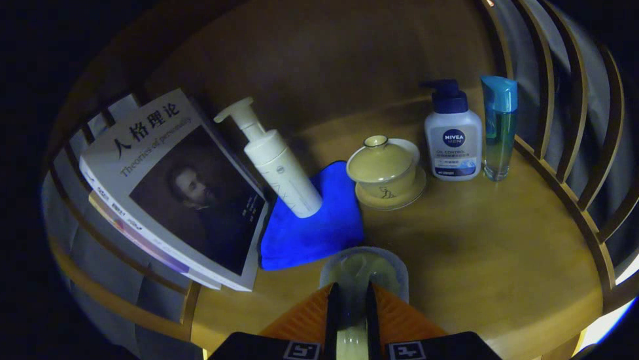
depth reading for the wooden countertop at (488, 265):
13.3 centimeters.
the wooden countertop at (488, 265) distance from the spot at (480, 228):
4.8 centimeters.
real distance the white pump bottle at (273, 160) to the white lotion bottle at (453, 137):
18.8 centimeters.
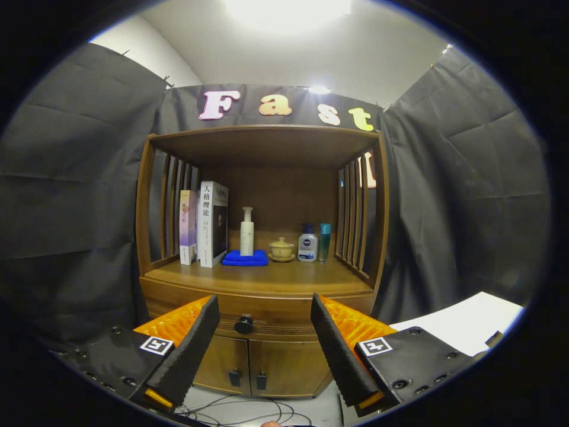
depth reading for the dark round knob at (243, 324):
31.1 centimeters.
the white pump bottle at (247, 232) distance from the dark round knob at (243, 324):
33.5 centimeters.
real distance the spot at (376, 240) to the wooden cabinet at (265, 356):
38.9 centimeters.
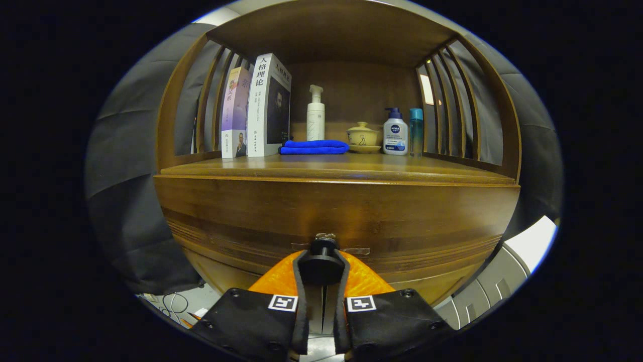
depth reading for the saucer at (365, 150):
35.1 centimeters.
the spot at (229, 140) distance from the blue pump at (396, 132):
36.8 centimeters.
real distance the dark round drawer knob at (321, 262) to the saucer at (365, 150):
30.3 centimeters.
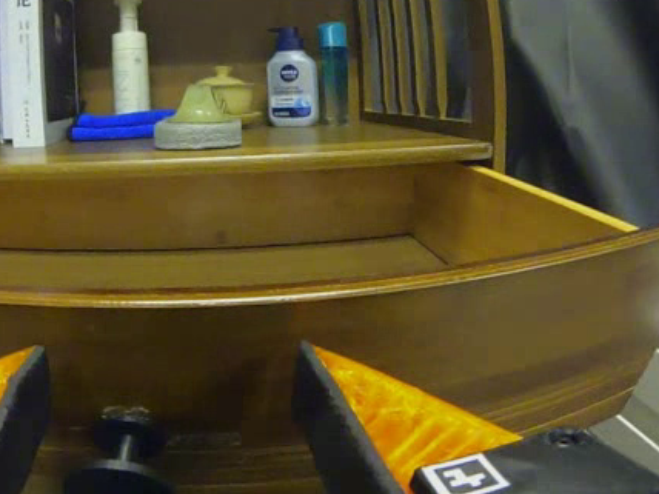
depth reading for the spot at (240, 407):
17.2 centimeters.
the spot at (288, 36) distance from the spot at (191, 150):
28.0 centimeters.
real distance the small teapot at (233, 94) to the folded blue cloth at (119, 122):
13.9 centimeters.
